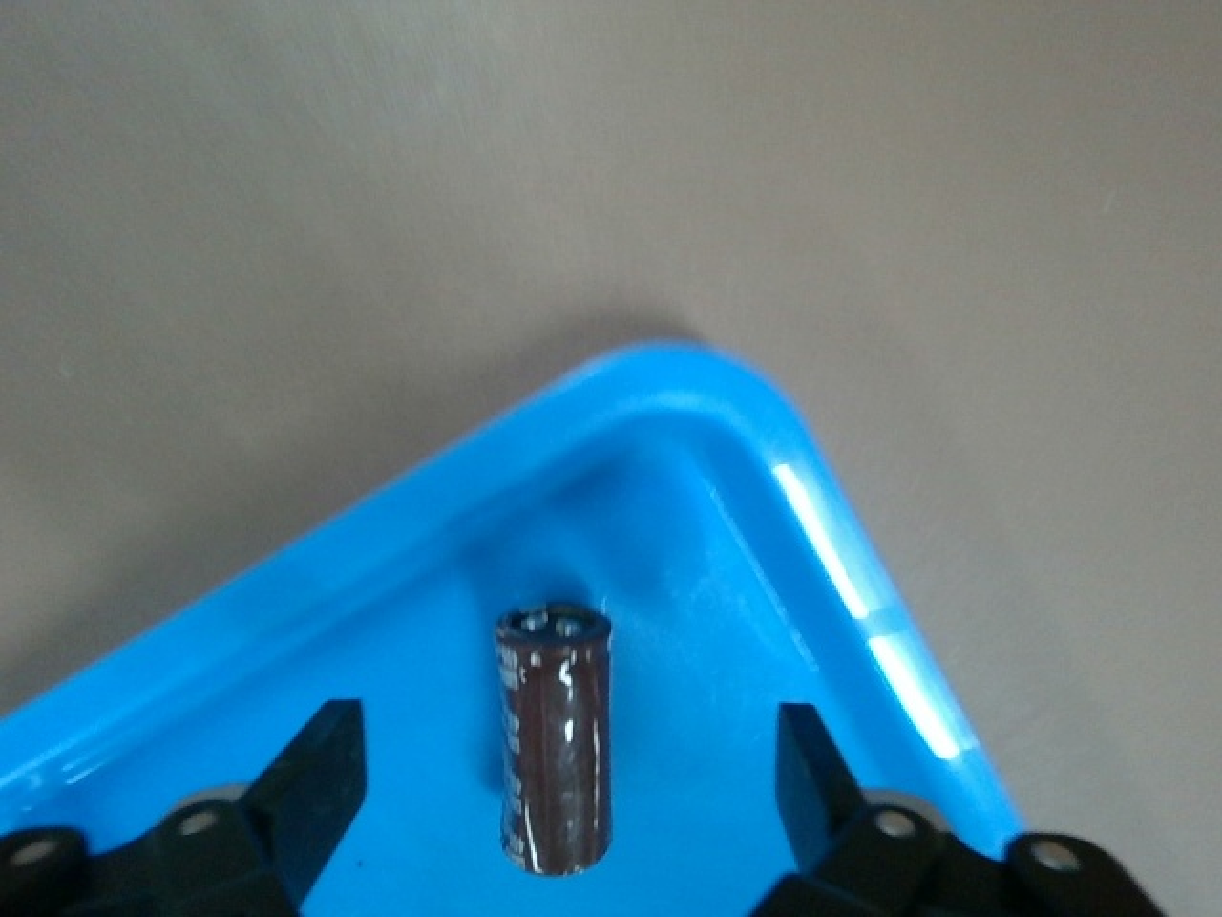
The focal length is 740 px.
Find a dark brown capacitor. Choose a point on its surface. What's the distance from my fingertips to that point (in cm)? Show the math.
Where the fingertips would meet: pixel (570, 746), depth ~ 16.4 cm
Dark brown capacitor: pixel (554, 648), depth ~ 17.3 cm
Forward = object depth - fingertip depth = 17.3 - 16.4 = 0.9 cm
Right of the fingertips ~ -0.4 cm
Down from the fingertips ~ -2.0 cm
Straight-line distance = sqrt(forward**2 + right**2 + down**2) = sqrt(0.9**2 + (-0.4)**2 + (-2.0)**2) = 2.2 cm
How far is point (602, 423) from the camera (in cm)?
16.3
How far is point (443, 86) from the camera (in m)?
0.18
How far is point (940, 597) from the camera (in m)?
0.21
